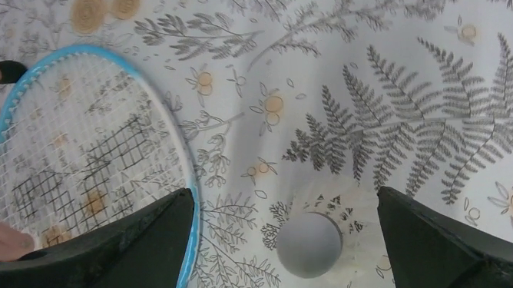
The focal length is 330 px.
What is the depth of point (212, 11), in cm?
24.6
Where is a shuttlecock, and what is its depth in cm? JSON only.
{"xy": [334, 206], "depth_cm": 20.7}
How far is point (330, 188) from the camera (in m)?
0.209
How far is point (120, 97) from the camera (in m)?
0.264
